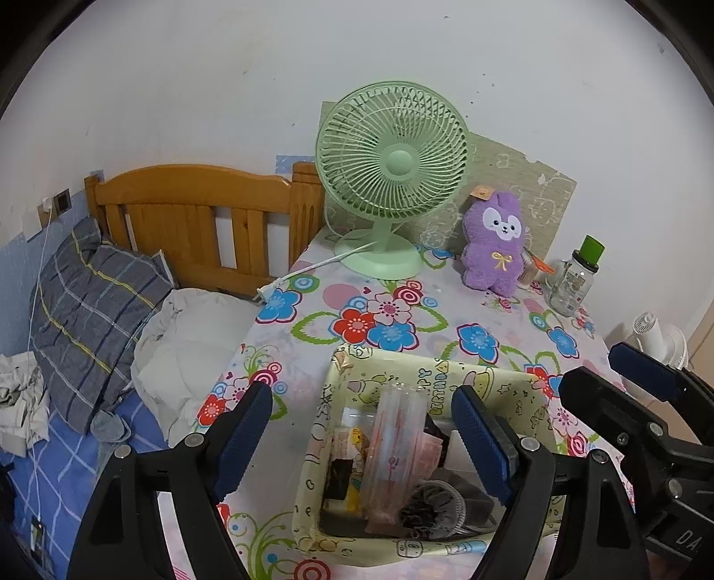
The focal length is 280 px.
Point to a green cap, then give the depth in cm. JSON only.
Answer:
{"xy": [591, 250], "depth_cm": 40.7}

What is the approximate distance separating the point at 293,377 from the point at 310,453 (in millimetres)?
158

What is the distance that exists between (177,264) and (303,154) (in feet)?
1.759

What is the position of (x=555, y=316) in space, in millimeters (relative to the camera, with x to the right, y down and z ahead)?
(430, 12, 491)

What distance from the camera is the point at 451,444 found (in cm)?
19.2

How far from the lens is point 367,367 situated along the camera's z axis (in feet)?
0.733

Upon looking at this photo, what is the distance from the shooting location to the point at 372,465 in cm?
16.6

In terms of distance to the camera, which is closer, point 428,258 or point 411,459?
point 411,459

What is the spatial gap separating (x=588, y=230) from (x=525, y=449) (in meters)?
0.724

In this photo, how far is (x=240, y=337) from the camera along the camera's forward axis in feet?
1.401

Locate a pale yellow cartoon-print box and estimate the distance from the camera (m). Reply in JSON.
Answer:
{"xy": [428, 379], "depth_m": 0.225}

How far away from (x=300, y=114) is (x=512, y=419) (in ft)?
2.073

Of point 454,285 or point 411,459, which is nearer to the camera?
point 411,459

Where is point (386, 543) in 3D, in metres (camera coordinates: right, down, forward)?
(0.015, 0.129, 0.112)

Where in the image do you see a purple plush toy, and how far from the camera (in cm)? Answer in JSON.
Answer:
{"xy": [493, 242], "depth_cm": 46.8}

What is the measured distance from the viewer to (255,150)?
51.7 cm

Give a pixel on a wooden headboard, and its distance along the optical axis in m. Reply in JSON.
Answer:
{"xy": [201, 214], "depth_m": 0.609}

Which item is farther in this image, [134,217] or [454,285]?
[134,217]

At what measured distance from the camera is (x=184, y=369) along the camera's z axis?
0.353 meters

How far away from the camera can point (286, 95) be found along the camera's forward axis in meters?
0.432

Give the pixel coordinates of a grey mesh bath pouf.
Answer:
(430, 506)

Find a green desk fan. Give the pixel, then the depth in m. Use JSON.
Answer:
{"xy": [390, 171], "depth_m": 0.317}

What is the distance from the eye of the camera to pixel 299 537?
0.106 metres
